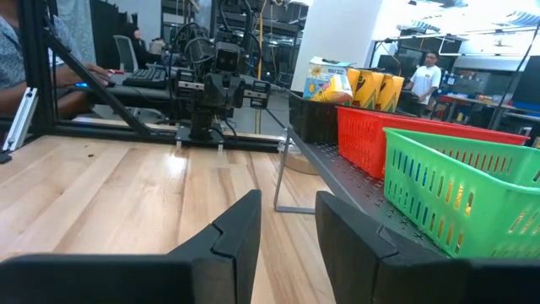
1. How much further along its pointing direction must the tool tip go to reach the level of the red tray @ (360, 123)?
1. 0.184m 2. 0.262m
1
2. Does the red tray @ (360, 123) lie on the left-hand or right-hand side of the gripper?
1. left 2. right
2
